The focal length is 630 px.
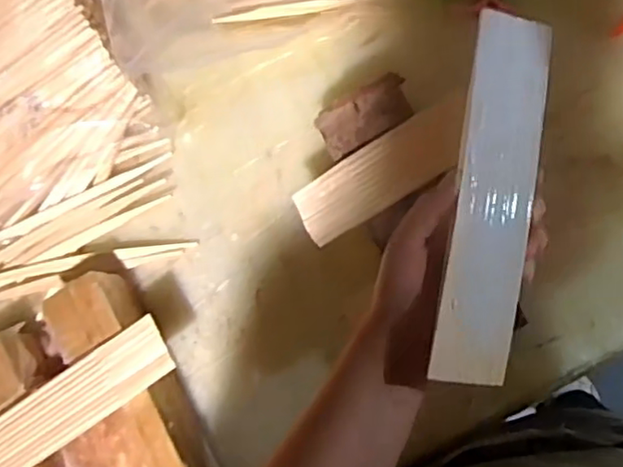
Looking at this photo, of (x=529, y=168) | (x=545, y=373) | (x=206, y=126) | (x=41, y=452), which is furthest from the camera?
(x=206, y=126)

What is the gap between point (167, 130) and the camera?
2.159 feet

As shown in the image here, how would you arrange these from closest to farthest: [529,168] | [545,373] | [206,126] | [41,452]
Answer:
1. [529,168]
2. [545,373]
3. [41,452]
4. [206,126]

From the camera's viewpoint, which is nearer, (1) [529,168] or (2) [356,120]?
(1) [529,168]

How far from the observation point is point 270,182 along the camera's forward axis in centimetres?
63.5

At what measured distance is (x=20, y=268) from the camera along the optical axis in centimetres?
68.3

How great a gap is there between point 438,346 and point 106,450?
1.296 feet

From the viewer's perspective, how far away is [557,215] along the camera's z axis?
542 millimetres

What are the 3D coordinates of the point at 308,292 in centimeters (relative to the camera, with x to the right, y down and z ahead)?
(-0.1, 5.8, 60.6)

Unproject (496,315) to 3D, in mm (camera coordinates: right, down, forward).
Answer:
(118, 52, 384)

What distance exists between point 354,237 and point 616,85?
0.915 ft

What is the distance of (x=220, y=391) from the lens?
612mm

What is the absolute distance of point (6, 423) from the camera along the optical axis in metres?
0.591

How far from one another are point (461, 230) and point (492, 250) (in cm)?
2.4

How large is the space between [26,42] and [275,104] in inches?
9.24

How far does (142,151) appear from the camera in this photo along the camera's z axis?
667 millimetres

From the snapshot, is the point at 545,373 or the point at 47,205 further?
the point at 47,205

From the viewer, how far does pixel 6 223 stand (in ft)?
2.210

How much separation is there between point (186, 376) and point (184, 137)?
0.778 feet

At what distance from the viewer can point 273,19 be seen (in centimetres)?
64.7

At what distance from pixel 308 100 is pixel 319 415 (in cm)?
34.0

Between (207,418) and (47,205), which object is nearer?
(207,418)

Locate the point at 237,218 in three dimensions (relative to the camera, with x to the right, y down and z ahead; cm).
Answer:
(-7.0, -1.3, 63.3)
